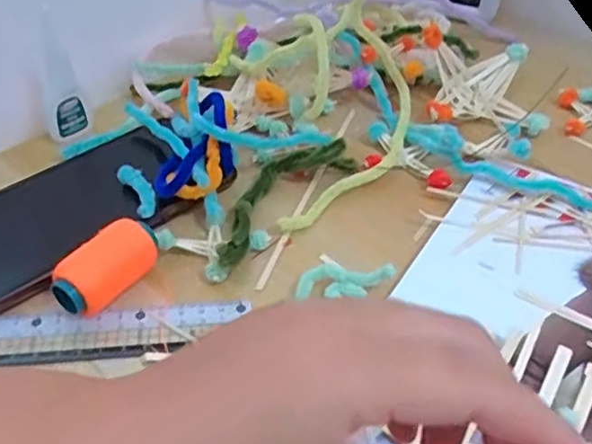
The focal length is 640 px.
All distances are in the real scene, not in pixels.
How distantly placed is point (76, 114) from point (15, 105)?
3.7 cm

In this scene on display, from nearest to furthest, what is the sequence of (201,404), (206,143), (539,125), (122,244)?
(201,404) < (122,244) < (206,143) < (539,125)

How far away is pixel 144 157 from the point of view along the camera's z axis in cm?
43.3

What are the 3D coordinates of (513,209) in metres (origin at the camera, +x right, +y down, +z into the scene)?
(0.126, -0.007, 0.371)

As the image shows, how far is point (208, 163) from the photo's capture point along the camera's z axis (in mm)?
365

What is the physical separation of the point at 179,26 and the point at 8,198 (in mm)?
210

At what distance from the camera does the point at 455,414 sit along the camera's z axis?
0.161m

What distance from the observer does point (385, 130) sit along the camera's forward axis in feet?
1.384

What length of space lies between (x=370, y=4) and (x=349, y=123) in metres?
0.122

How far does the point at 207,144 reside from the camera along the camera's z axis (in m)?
0.375

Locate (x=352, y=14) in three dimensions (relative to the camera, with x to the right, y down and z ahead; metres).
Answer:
(0.039, -0.141, 0.436)

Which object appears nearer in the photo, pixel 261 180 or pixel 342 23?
pixel 261 180

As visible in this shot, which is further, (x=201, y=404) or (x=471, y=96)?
(x=471, y=96)

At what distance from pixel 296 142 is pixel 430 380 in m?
0.256

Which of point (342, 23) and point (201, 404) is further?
point (342, 23)

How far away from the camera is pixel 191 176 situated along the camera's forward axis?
0.355m

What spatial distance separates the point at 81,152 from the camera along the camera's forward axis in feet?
1.324

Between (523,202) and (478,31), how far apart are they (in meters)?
0.211

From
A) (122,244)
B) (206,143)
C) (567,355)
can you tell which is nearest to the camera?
(567,355)

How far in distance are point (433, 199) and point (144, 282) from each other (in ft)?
0.580

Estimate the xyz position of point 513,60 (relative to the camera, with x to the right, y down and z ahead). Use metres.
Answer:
(0.159, -0.118, 0.466)

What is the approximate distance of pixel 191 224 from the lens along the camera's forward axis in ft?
1.245

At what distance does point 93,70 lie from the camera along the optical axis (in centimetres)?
45.1
